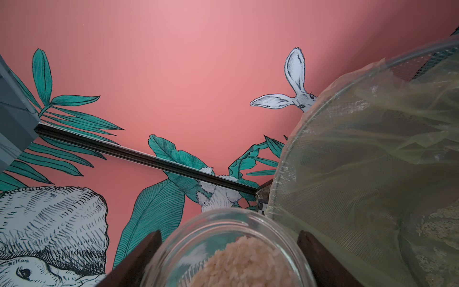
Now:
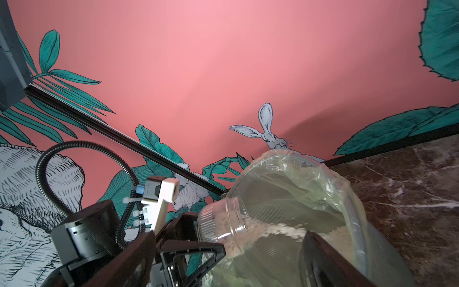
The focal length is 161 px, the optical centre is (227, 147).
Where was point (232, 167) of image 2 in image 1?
[261, 156]
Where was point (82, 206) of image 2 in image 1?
[110, 237]
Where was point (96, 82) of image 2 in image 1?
[95, 97]
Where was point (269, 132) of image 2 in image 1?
[303, 92]
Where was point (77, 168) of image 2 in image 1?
[97, 197]
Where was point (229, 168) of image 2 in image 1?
[259, 158]
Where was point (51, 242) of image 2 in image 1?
[83, 284]
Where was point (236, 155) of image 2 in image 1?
[264, 139]
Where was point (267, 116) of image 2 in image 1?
[298, 69]
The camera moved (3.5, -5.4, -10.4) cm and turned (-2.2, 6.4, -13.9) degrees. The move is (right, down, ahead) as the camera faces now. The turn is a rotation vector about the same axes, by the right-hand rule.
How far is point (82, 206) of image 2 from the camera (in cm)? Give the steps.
Same point in image 1: (110, 237)
Lens distortion: small, but non-square pixels can throw off triangulation
Estimated depth ≈ 61.4 cm
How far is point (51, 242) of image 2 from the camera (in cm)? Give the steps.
Same point in image 1: (83, 284)
Lens distortion: small, but non-square pixels can throw off triangulation
Estimated depth ≈ 54.1 cm
